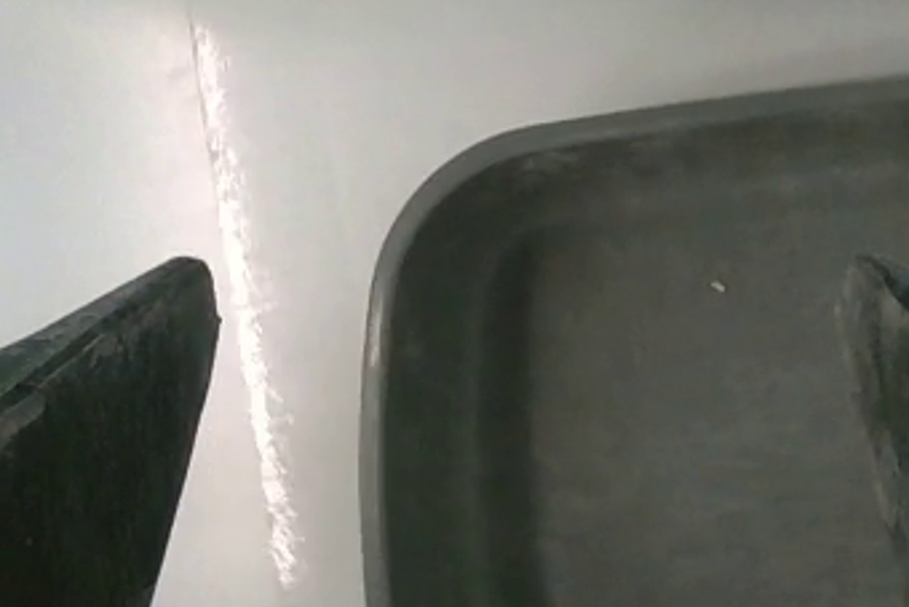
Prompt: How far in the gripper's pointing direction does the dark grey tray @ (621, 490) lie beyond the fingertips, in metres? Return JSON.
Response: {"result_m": 0.058}

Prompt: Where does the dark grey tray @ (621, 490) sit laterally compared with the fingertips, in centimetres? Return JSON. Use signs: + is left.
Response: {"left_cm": -3.2}

